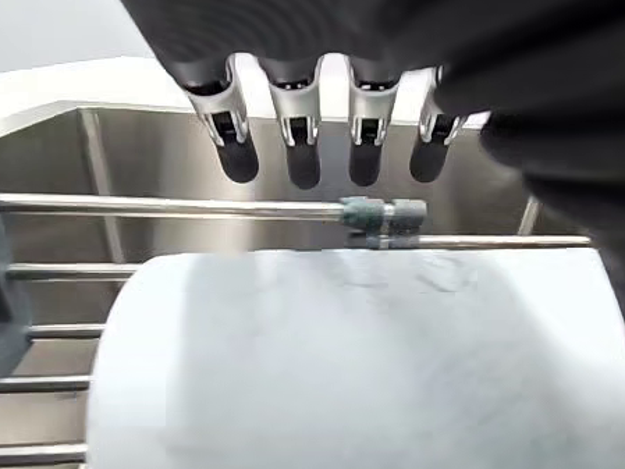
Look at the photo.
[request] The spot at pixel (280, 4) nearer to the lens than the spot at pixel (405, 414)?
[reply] Yes
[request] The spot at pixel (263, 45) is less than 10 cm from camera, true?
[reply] Yes
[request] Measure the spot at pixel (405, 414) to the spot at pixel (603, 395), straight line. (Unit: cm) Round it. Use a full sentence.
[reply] Between the spot at pixel (405, 414) and the spot at pixel (603, 395), the distance is 4 cm.
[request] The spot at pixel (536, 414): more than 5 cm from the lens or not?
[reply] Yes
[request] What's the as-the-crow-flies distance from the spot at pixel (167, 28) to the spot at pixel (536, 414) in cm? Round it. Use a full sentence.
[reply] The actual distance between the spot at pixel (167, 28) and the spot at pixel (536, 414) is close to 11 cm.
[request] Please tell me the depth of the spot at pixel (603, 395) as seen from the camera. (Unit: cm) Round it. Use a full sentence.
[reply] Measured from the camera, the spot at pixel (603, 395) is 9 cm away.
